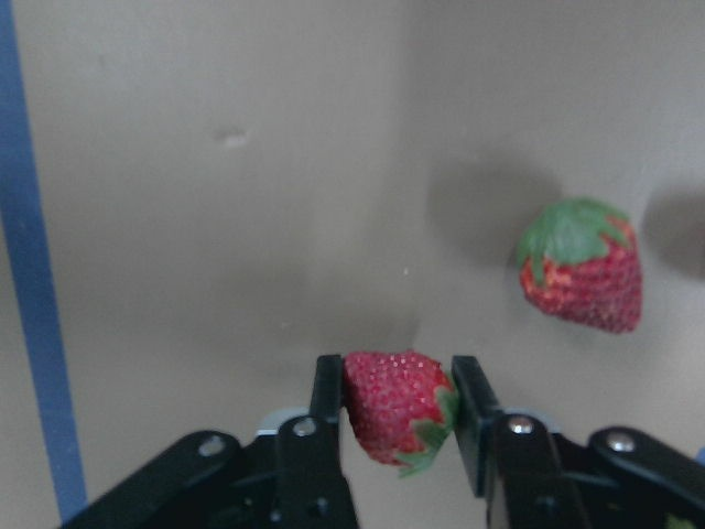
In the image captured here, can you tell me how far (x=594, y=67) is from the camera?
0.129m

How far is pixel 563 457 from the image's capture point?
0.109 m

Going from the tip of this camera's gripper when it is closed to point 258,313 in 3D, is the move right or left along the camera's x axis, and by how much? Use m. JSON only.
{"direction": "left", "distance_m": 0.041}

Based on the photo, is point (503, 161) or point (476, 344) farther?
point (476, 344)

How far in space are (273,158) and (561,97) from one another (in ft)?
0.245

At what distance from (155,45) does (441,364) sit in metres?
0.110

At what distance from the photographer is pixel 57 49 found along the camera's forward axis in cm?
11.1

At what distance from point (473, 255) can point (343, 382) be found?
5.2 cm

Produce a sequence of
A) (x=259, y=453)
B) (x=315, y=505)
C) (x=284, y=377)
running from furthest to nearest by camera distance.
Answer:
(x=284, y=377) > (x=259, y=453) > (x=315, y=505)

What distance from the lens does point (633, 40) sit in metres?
0.127

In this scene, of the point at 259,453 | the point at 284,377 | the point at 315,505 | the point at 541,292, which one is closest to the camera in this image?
the point at 315,505

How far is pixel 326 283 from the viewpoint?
0.146m

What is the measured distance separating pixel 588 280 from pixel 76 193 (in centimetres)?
12.7

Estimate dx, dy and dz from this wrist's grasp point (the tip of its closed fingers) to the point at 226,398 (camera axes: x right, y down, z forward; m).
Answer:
(-0.053, 0.003, 0.001)

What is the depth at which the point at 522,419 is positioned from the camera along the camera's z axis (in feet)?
0.372

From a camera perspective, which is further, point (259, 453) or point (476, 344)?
point (476, 344)

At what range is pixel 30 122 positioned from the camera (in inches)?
4.62

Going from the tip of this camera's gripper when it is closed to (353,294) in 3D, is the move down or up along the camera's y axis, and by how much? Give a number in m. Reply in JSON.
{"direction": "up", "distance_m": 0.029}

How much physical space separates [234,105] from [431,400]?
89 millimetres

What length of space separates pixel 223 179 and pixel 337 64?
0.130 feet

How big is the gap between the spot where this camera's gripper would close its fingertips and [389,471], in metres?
0.043

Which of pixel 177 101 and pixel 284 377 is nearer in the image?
pixel 177 101

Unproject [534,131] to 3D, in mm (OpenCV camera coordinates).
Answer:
(45, -34, 134)

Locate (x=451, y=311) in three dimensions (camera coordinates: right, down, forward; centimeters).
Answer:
(2.7, 1.5, 15.6)

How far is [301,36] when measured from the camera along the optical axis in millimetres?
117

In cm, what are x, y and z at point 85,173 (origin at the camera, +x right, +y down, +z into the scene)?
(-6.7, -2.2, 12.4)

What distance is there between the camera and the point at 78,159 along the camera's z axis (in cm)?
12.2
